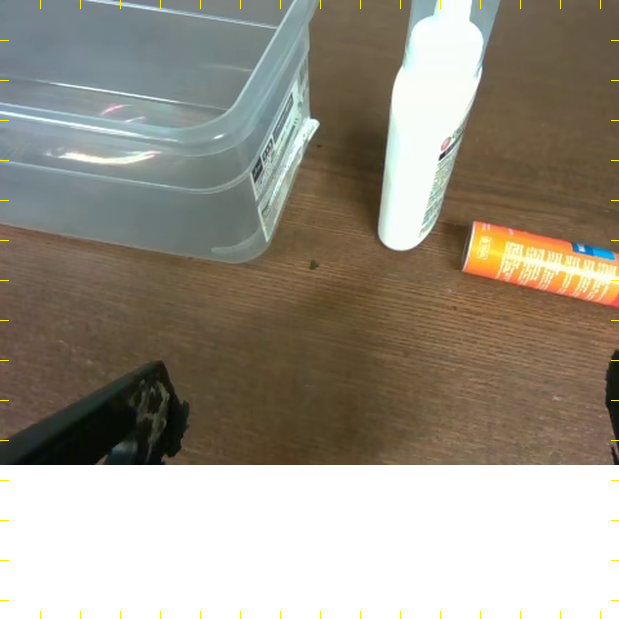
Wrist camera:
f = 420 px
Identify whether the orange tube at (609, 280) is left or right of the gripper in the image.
right
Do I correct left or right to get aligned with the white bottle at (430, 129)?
right
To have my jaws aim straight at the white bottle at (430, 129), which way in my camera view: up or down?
up
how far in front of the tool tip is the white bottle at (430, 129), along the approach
89 millimeters
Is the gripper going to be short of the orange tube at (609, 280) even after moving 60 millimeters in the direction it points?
yep
